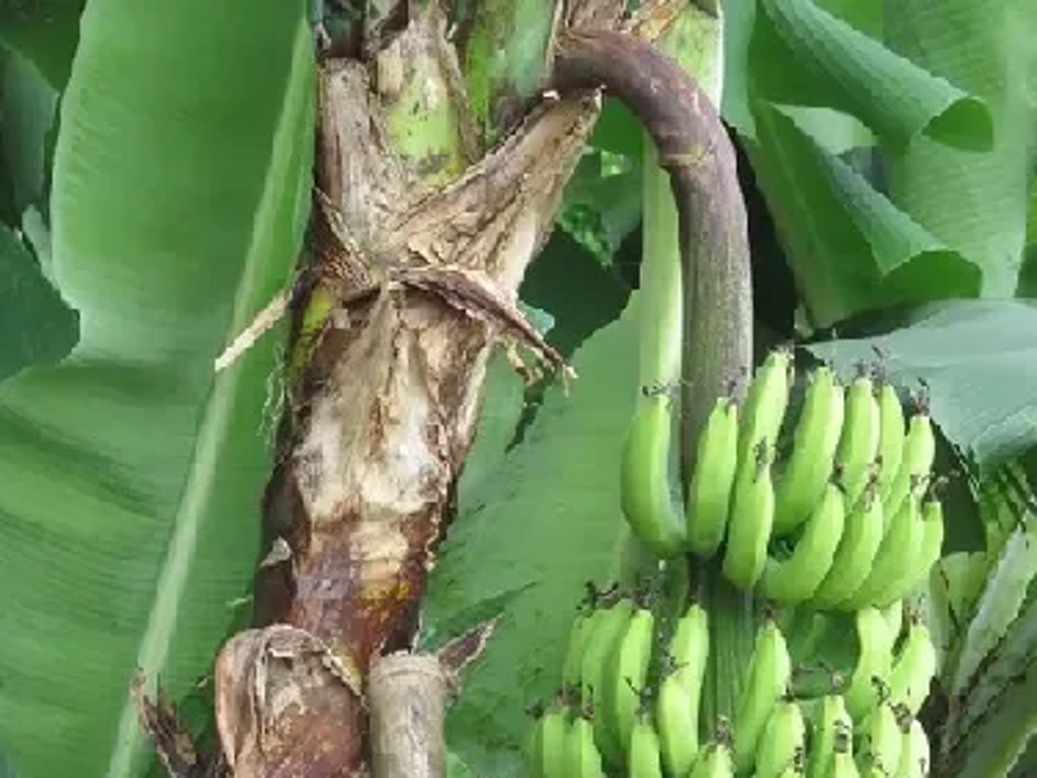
distance camera to the green banana at column 652, row 475 = 8.1 feet
